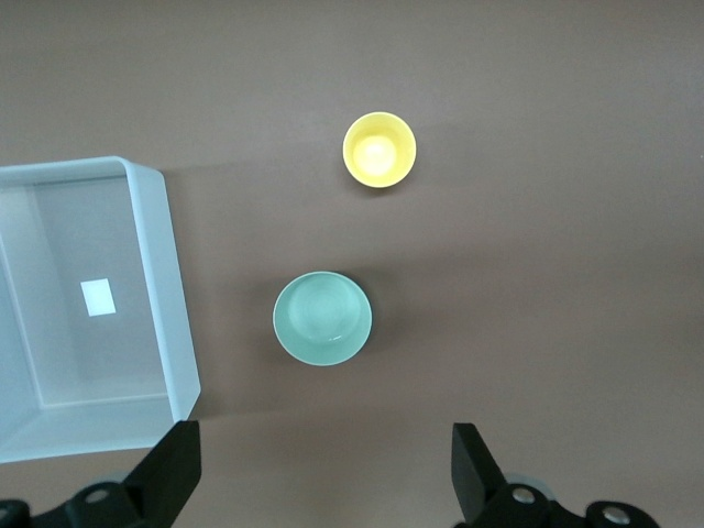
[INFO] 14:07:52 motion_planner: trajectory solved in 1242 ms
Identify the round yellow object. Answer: A small cup or bowl
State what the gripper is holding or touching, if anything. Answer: The gripper isn't holding anything.
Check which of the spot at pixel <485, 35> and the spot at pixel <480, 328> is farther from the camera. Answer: The spot at pixel <480, 328>
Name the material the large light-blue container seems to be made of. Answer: Plastic, it seems
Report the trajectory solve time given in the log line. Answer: The trajectory was solved in 1242 ms.
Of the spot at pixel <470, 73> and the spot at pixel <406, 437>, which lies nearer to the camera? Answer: The spot at pixel <470, 73>
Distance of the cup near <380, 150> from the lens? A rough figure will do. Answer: About 524 mm
